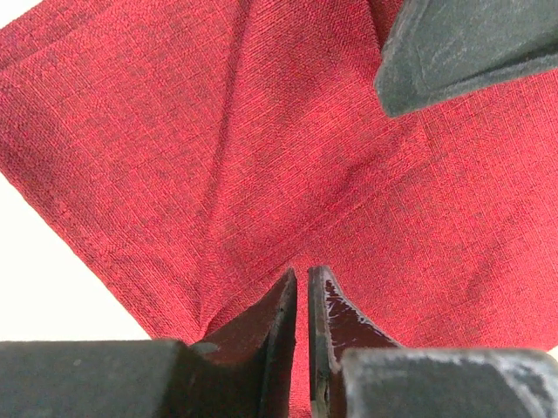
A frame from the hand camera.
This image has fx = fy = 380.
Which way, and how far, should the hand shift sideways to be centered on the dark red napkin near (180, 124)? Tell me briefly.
Looks like 5.3 cm left.
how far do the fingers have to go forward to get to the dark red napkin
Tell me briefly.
About 4.8 cm along the axis.
